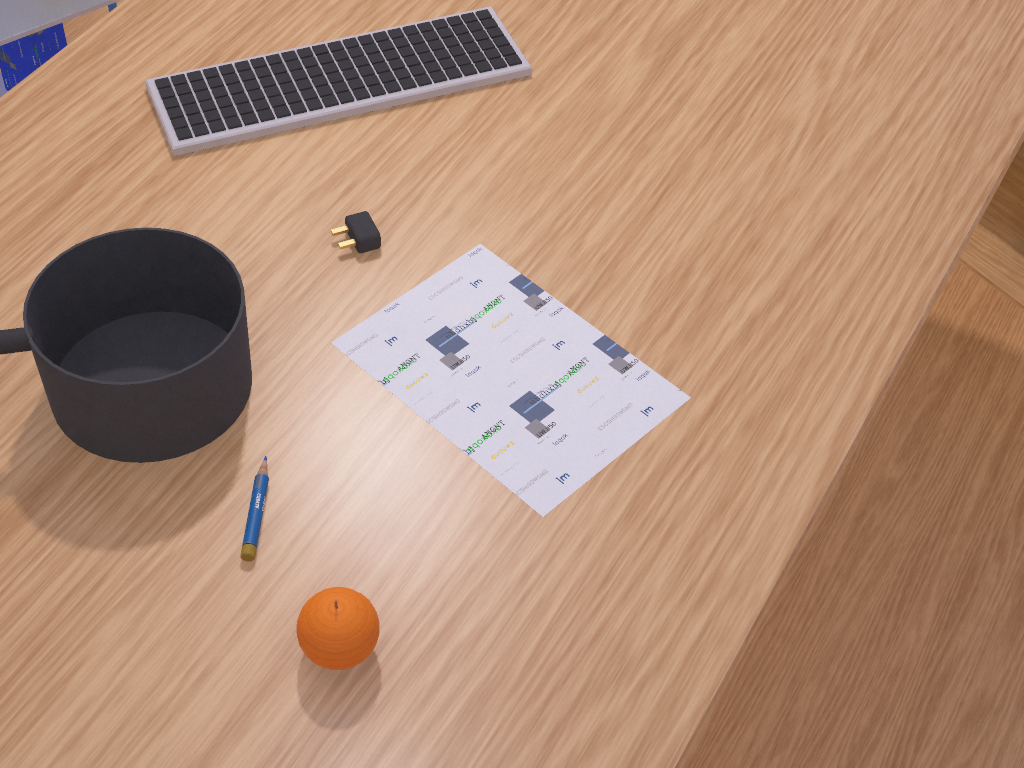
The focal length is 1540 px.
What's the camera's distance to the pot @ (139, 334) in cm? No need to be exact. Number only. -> 154
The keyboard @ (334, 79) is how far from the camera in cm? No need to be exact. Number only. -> 180
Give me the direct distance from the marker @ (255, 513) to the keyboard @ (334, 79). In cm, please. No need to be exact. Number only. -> 62
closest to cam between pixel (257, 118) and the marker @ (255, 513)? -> marker @ (255, 513)
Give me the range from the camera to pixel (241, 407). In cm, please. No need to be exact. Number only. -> 148
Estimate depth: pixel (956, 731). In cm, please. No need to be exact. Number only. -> 201
